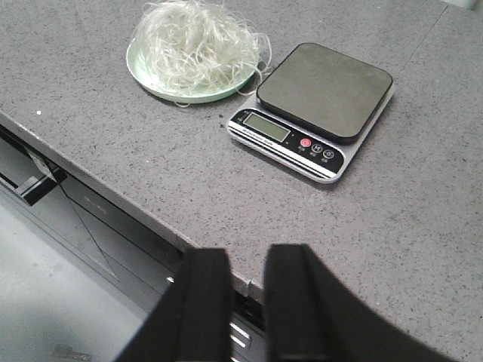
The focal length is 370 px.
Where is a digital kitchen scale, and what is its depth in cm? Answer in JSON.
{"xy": [311, 115], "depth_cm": 43.4}
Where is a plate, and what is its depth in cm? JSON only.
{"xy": [148, 79], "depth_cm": 50.0}
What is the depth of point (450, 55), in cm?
57.6
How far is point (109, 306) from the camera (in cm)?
112.7
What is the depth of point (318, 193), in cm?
41.1
